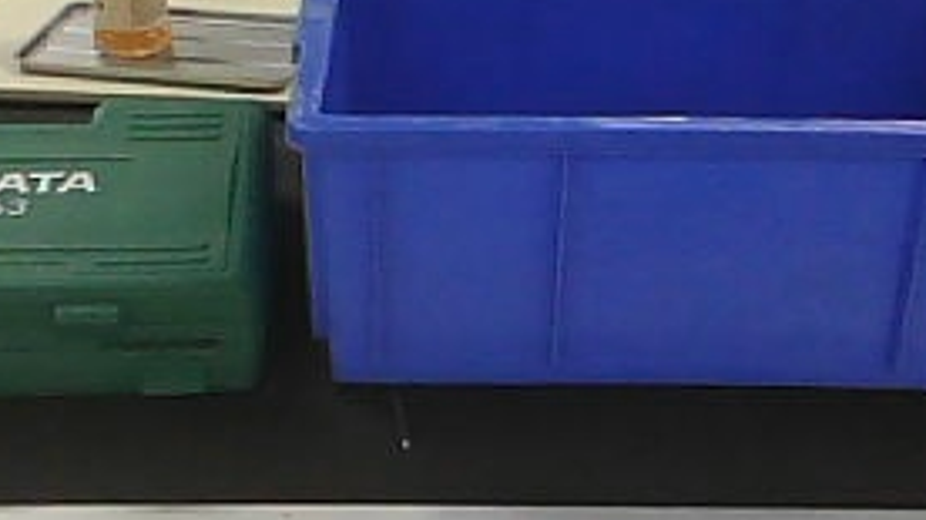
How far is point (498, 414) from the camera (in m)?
0.940
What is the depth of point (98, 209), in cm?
99.0
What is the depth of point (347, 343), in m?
0.938
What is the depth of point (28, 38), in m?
1.406
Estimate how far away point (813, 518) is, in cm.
91.2
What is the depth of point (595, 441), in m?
0.926
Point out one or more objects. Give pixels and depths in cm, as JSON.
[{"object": "large blue plastic bin", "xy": [535, 152], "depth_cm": 86.3}, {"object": "grey metal tray", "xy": [209, 52], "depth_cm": 137.5}]
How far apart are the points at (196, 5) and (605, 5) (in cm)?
43.7
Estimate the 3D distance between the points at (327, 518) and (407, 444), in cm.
6.0
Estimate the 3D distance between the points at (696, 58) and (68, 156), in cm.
45.2
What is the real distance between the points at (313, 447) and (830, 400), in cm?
29.5
